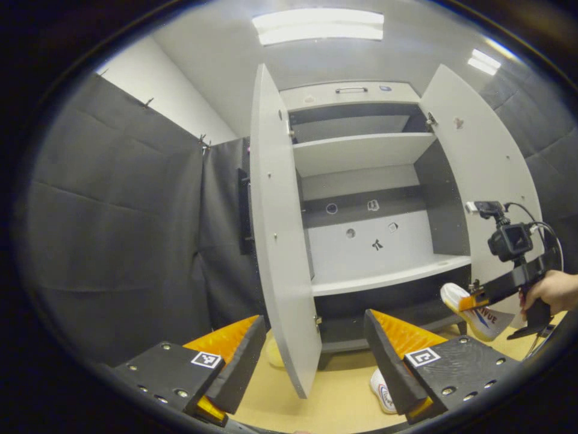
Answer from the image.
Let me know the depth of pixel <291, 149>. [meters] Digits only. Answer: 0.526
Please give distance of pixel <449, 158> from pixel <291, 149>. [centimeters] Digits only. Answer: 49.4
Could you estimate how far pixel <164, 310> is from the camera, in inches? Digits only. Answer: 27.2
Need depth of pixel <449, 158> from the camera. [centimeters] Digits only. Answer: 41.2
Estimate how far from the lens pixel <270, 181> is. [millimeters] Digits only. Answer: 294
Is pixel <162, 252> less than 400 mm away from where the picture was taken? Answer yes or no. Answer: no
